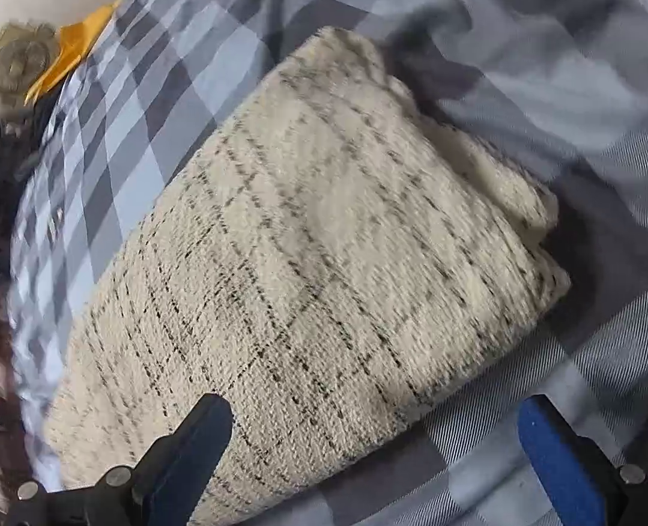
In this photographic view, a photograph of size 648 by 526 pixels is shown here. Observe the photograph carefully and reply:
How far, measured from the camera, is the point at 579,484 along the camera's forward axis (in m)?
0.057

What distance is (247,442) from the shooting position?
15.0 centimetres

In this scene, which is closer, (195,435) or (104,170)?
(195,435)

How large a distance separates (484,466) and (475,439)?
0.015 m

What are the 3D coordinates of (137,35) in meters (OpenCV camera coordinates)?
(-0.340, -0.402, 0.499)

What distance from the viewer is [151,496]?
62mm

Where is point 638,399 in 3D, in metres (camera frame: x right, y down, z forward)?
(0.136, 0.057, 0.110)

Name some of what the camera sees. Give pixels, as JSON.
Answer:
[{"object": "folded garment", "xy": [313, 260]}]

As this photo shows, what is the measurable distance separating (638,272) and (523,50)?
14.2 cm

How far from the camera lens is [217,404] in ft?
0.348

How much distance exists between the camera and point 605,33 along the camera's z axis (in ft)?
0.481

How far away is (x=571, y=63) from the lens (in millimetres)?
155

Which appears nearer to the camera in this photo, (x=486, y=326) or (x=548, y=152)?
(x=486, y=326)

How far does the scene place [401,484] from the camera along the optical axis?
16.0 centimetres

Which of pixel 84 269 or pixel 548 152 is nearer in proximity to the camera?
pixel 548 152

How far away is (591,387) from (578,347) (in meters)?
0.019

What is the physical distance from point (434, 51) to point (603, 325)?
0.185m

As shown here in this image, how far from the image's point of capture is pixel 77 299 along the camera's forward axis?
38.2 centimetres
